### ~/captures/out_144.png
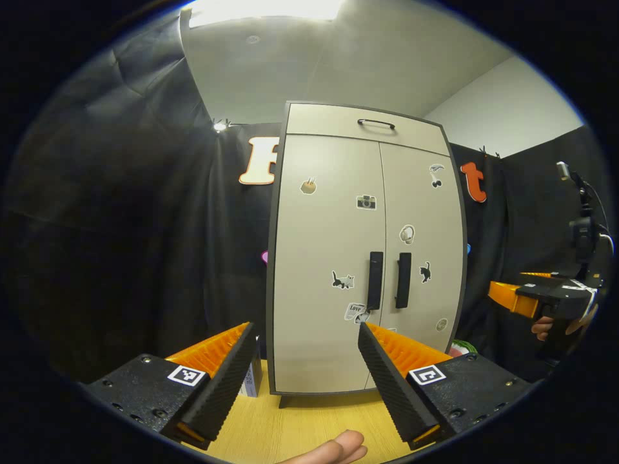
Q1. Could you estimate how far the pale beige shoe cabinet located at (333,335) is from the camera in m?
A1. 0.419 m

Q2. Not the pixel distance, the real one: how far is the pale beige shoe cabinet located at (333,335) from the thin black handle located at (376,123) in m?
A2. 0.666 m

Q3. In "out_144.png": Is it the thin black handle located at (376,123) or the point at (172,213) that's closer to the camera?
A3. The thin black handle located at (376,123)

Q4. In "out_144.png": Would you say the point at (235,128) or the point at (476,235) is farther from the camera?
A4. The point at (235,128)

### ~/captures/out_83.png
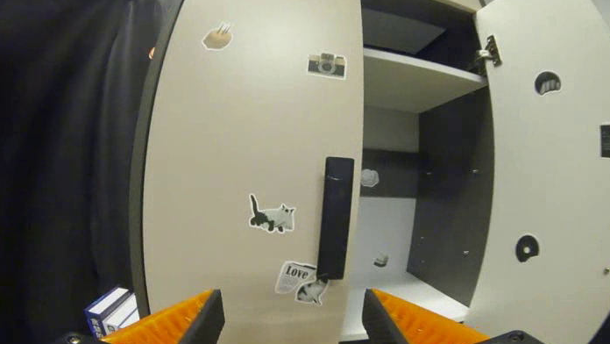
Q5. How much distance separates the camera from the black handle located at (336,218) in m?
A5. 0.284 m

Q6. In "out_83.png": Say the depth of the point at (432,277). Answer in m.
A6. 0.528 m

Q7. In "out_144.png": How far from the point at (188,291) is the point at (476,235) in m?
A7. 1.446 m

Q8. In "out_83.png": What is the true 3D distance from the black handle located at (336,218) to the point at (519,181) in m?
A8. 0.276 m

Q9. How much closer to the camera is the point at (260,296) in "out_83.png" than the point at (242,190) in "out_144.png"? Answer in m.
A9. 0.628 m

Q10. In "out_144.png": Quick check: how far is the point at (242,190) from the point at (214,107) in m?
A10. 2.046 m

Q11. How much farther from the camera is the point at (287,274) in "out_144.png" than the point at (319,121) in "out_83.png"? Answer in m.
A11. 0.116 m

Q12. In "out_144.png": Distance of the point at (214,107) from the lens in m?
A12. 1.932 m

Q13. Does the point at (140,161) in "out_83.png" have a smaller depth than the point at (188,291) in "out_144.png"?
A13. Yes

